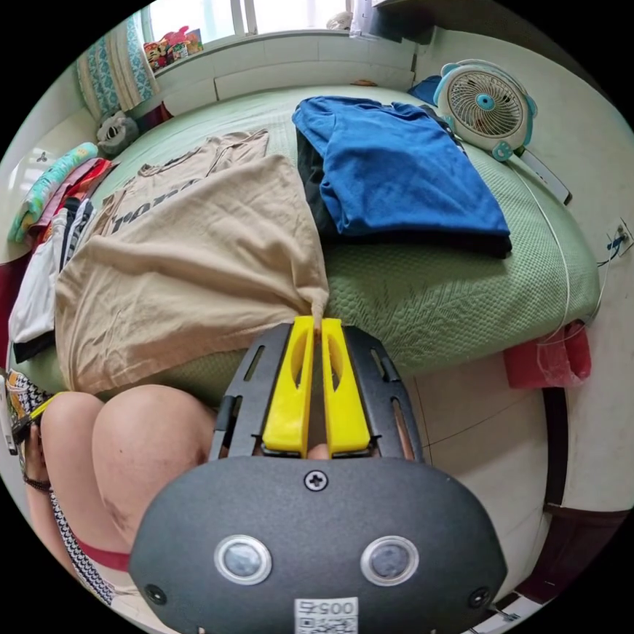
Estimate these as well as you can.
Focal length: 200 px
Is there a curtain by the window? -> Yes, a patterned one hangs at the left of the window.
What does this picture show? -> A gripper with yellow fingertips is pinching the edge of a beige T-shirt laid out on a bed, with other clothes around it.
Given 0.5 m, is the green bed seen at column 437, row 300 nearer the camera than that? (Y/N) -> Y
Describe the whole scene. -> A bed with a green cover has a beige T-shirt spread on it, a stack of folded clothes with a blue one on top, and more clothes piled at the left. A fan stands at the far right of the bed, and a window with a patterned curtain is at the back. In the foreground a black gripper with yellow fingertips holds the beige shirt, and a person's bare knees are at the lower left.
